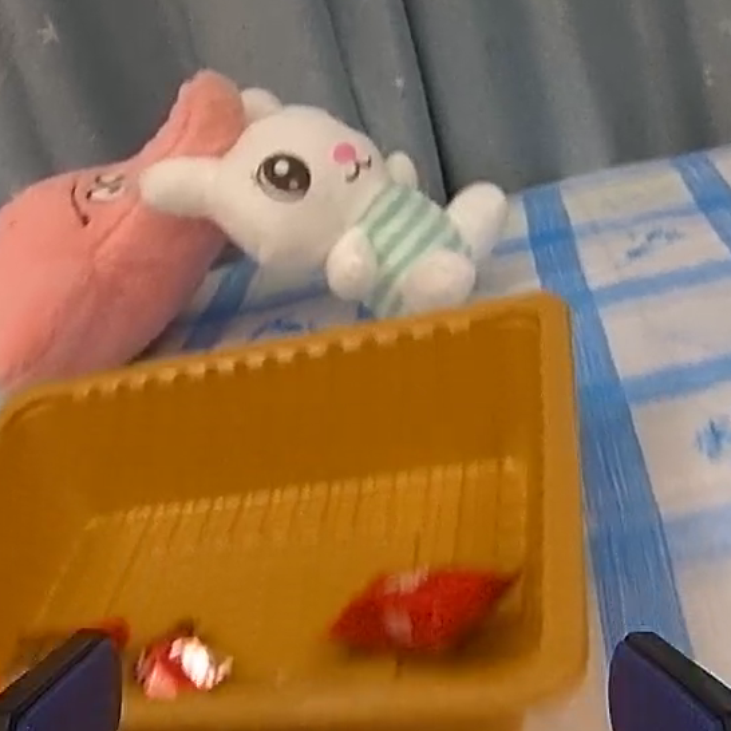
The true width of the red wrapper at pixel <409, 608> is 28 millimeters.
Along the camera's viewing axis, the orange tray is 454 millimeters out.
